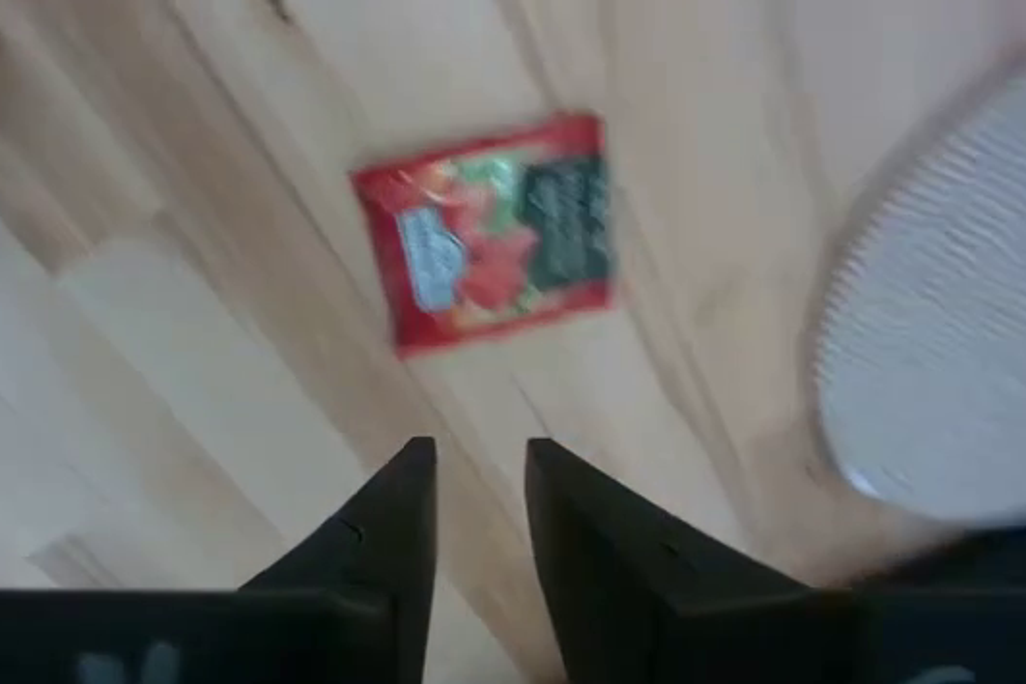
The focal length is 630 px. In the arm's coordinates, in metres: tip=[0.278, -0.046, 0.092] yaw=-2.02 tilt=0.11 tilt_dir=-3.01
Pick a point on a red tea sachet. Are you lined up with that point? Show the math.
Red tea sachet: at (485, 211)
Going straight down, the gripper lands at: (435, 268)
Offset right in the image ≈ 0.016 m
Offset up in the image ≈ 0.018 m
Image right, in the arm's axes = (cos(yaw), sin(yaw)) = (cos(-2.02), sin(-2.02)) = (-0.434, -0.901)
Image up, in the arm's axes = (-sin(yaw), cos(yaw)) = (0.901, -0.434)
Move = offset right * image right + offset up * image up = 0.016 * (-0.434, -0.901) + 0.018 * (0.901, -0.434) = (0.009, -0.022) m
New position = tip + move = (0.278, -0.046) + (0.009, -0.022) = (0.287, -0.068) m
Length of the move = sqrt(0.009^2 + (-0.022)^2) = 0.024 m
Lined up (within 0.02 m)? 0.024 >= 0.02, so no
